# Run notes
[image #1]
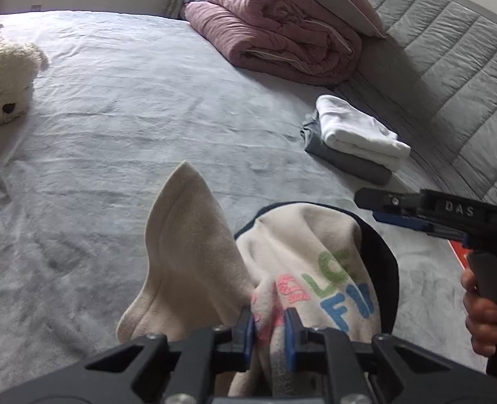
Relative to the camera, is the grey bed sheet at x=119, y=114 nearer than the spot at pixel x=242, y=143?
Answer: Yes.
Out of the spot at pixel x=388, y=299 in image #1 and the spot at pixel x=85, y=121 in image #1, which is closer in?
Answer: The spot at pixel x=388, y=299 in image #1.
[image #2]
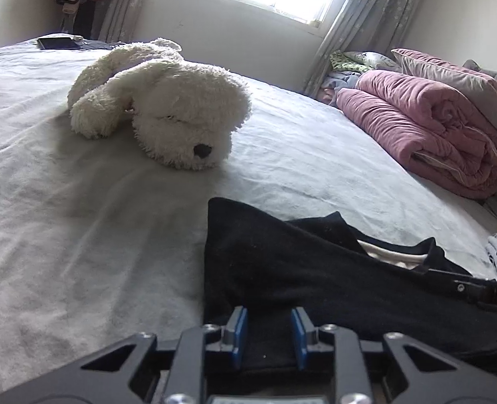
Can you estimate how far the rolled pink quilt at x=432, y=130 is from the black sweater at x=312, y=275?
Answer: Roughly 813 mm.
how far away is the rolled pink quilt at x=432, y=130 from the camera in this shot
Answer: Roughly 767 mm.
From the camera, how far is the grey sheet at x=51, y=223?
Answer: Roughly 176 mm.
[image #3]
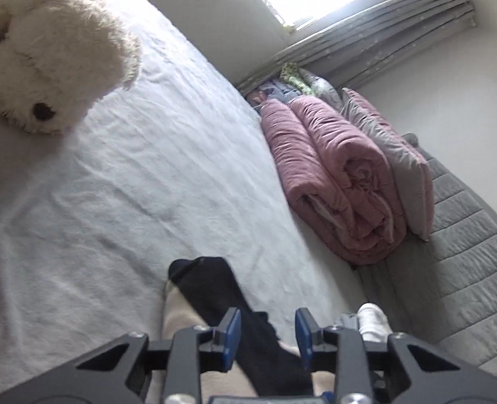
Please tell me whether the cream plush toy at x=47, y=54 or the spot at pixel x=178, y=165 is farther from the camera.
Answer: The spot at pixel x=178, y=165.
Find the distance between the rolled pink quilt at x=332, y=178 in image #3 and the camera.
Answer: Roughly 836 mm.
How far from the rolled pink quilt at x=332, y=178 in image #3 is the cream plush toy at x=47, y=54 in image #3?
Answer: Roughly 776 mm.
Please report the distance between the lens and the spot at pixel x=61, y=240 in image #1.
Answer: Roughly 234 mm.
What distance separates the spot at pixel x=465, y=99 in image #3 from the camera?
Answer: Roughly 1451 mm.
